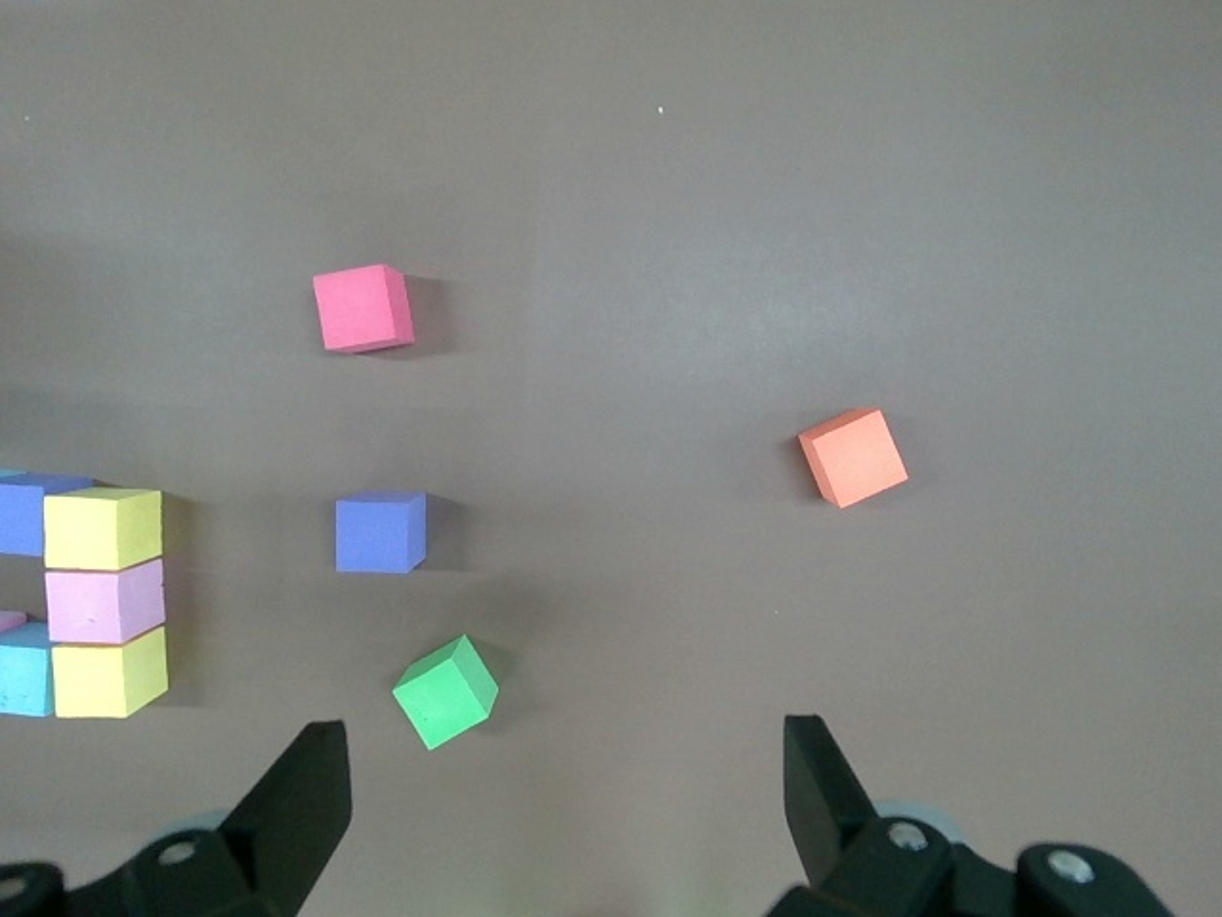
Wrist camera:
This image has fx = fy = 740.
In reality, the pink block near (363, 300) is seven centimetres wide.
The width of the orange cube near (850, 449) is seven centimetres.
